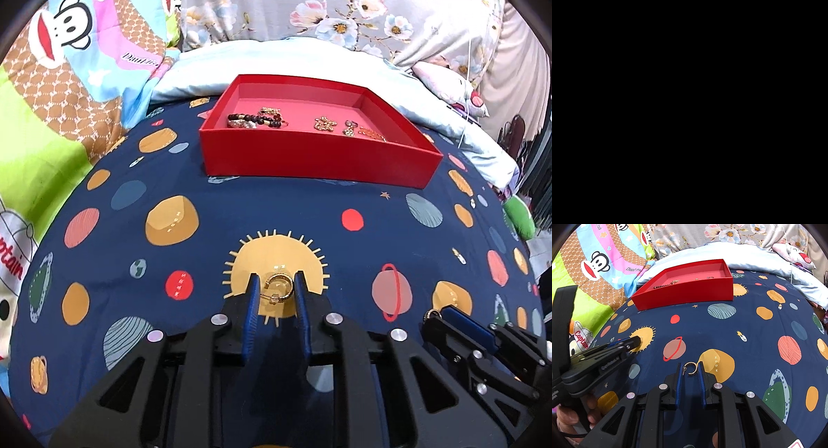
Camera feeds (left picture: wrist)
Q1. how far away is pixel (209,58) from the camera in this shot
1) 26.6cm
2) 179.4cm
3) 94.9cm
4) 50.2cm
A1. 4

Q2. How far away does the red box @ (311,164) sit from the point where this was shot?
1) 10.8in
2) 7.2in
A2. 2

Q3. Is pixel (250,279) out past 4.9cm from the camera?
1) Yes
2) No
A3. 1

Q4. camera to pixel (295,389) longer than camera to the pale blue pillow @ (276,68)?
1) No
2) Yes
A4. 1

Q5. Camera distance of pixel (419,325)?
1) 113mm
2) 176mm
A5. 1

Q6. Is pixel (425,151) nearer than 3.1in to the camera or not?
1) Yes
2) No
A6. 2

